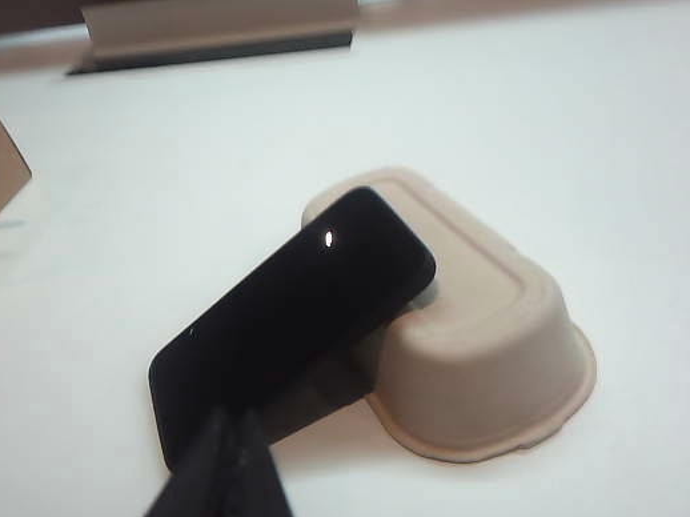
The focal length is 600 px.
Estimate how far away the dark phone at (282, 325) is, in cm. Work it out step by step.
Real size: about 16.2 cm
Edges: (158, 428), (405, 225)
Apparent size = sqrt((405 - 158)^2 + (428 - 225)^2) = 320 px
Distance = focal length * real size / apparent size = 600 * 16.2 / 320 = 30.4 cm
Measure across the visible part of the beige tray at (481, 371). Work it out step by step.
Real size: about 16.9 cm
Edges: (404, 169), (507, 451)
Apparent size = sqrt((507 - 404)^2 + (451 - 169)^2) = 300 px
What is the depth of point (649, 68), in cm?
51.2
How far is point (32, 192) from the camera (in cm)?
55.3
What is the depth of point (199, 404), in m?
0.30
